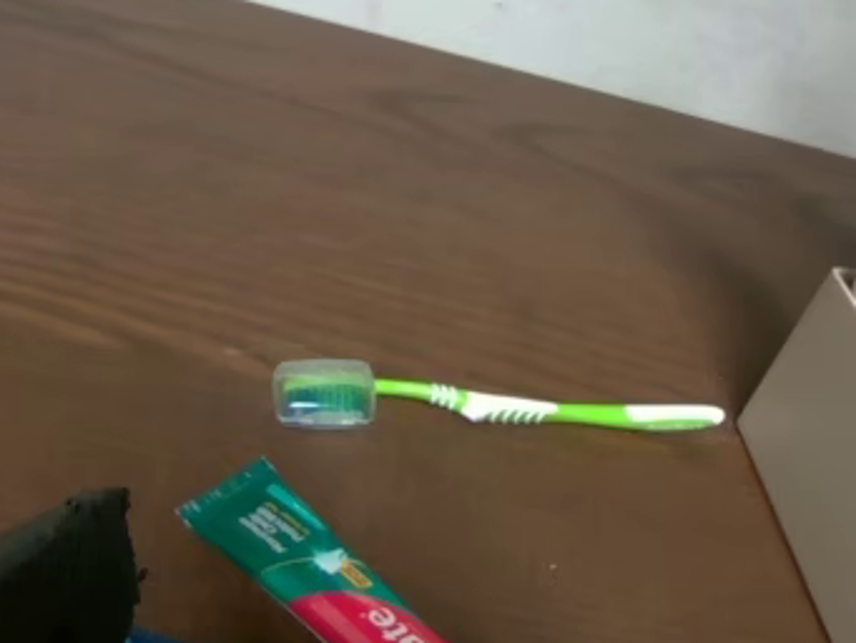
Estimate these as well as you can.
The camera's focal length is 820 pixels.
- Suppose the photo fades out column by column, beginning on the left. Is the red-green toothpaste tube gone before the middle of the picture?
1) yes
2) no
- 1
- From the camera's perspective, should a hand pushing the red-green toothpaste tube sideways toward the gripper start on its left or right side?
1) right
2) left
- 2
